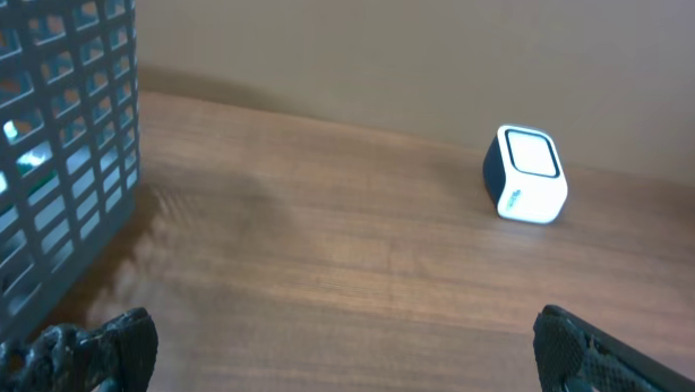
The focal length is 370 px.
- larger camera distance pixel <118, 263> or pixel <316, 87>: pixel <316, 87>
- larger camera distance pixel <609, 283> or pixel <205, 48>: pixel <205, 48>
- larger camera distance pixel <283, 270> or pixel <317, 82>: pixel <317, 82>
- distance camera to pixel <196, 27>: 572mm
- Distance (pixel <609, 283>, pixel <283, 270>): 390mm
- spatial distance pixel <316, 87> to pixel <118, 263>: 405mm
